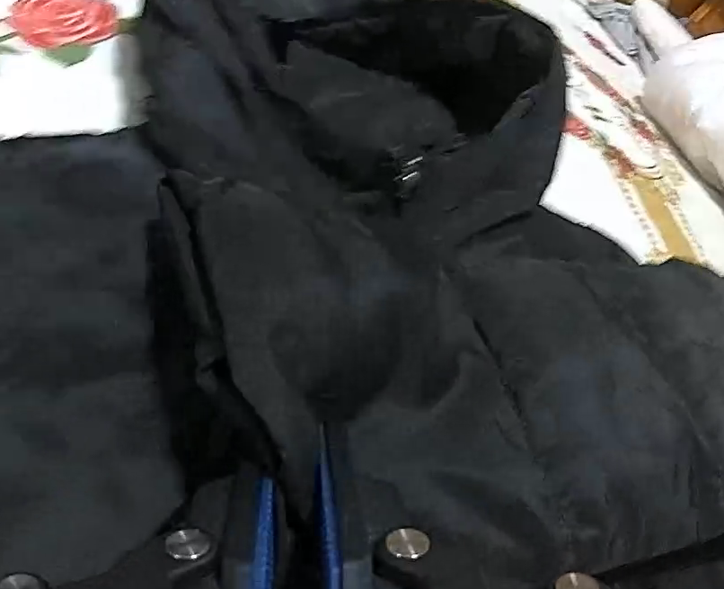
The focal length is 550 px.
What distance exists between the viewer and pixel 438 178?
0.278 metres

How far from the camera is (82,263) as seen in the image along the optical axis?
6.45 inches

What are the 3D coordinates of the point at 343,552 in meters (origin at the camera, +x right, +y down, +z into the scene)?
(-0.002, 0.035, 0.070)

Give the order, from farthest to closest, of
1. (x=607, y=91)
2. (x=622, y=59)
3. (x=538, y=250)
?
(x=622, y=59)
(x=607, y=91)
(x=538, y=250)

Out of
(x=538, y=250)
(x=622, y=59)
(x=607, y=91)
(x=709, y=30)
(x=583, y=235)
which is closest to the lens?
(x=538, y=250)

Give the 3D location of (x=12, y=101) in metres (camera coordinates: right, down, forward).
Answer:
(-0.195, -0.111, 0.254)

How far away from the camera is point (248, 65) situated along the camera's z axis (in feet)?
0.874

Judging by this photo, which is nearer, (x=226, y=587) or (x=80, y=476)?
(x=226, y=587)

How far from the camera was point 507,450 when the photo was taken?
154 mm

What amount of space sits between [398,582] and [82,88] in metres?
0.322

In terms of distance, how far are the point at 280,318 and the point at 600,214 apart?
448 millimetres

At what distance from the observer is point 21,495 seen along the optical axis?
105 millimetres

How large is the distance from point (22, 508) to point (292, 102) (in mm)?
231

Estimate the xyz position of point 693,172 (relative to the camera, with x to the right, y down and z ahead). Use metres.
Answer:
(0.542, -0.192, 0.765)

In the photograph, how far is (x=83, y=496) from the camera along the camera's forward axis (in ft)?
0.377

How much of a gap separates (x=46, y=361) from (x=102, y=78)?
239 mm

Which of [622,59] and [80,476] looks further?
[622,59]

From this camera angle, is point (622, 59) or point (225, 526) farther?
point (622, 59)

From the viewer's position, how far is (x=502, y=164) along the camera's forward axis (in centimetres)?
29.9

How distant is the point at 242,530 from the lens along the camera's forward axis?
2.94 inches

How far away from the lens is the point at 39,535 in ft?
0.339

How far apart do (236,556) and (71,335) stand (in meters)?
0.100

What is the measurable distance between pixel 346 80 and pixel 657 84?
73.5 cm
